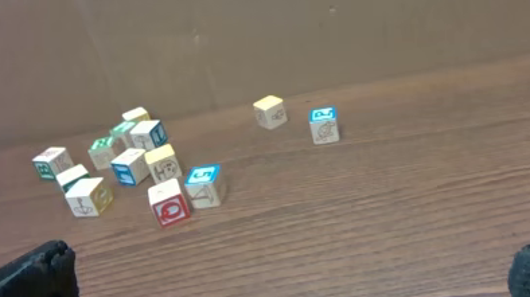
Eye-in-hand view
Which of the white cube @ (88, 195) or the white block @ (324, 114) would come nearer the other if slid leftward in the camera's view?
the white block

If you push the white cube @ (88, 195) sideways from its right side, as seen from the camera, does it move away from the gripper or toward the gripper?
away from the gripper

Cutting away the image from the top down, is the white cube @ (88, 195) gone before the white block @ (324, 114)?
no

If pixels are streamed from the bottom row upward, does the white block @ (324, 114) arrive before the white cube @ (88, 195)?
no

